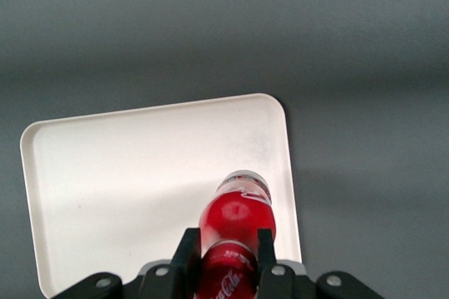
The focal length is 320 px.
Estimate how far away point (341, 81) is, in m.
0.434
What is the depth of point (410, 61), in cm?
42.9
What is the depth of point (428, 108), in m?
0.430
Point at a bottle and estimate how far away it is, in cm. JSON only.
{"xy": [236, 248], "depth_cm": 14.5}
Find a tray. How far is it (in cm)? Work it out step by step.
Pixel: (125, 187)
Edges: (29, 211), (291, 175)
Size in the image = sqrt((291 - 29)**2 + (211 - 175)**2) = 264 px
Real size ~ 38.4 cm
Distance from the camera = focal length * real size / size in the image = 320 * 38.4 / 264 = 46.5 cm
